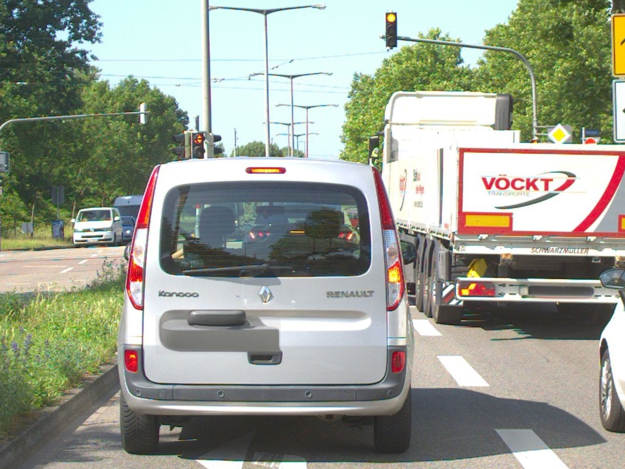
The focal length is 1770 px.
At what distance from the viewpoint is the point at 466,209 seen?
64.9 ft

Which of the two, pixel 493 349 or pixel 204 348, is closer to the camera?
pixel 204 348

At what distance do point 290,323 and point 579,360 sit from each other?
7.83 meters

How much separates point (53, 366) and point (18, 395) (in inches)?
98.1

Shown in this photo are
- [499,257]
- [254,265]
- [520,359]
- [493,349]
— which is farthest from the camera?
[499,257]

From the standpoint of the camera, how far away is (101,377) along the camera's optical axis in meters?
13.9

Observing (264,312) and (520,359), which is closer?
(264,312)

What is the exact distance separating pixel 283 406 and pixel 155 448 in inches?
34.4

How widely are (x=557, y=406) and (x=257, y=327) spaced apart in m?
4.27

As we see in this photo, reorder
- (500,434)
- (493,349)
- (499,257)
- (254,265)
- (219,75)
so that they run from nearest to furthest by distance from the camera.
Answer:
(254,265), (500,434), (493,349), (499,257), (219,75)

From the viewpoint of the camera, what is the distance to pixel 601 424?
41.0 feet

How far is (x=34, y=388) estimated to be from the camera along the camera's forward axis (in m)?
11.0

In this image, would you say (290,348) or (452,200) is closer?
(290,348)

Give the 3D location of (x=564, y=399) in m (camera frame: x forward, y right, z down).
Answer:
(13.92, 1.98, 1.29)

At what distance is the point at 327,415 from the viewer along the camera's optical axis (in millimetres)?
9899

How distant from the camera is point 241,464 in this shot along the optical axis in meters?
10.3

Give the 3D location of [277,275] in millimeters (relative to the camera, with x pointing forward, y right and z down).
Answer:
(9921, -195, 228)

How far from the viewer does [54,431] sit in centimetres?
1102

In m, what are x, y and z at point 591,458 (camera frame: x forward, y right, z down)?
(10.56, 1.66, 1.33)

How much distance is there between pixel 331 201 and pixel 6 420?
2.99 metres

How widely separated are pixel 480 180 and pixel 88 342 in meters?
6.12

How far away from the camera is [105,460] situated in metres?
10.5

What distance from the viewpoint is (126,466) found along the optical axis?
1035cm
